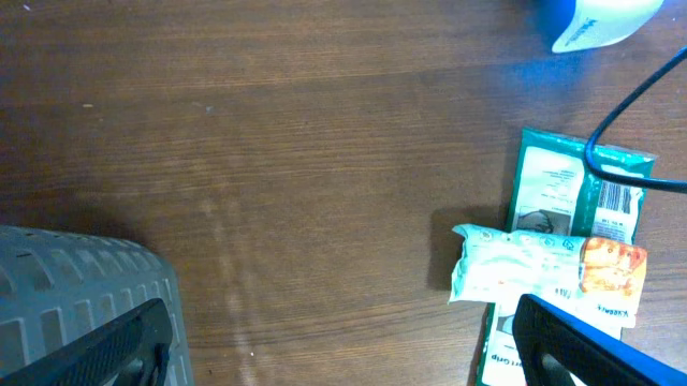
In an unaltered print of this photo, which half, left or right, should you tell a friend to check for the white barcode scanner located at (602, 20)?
right
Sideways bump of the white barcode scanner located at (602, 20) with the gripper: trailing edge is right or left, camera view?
left
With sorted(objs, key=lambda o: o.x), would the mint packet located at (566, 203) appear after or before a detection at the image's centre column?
after
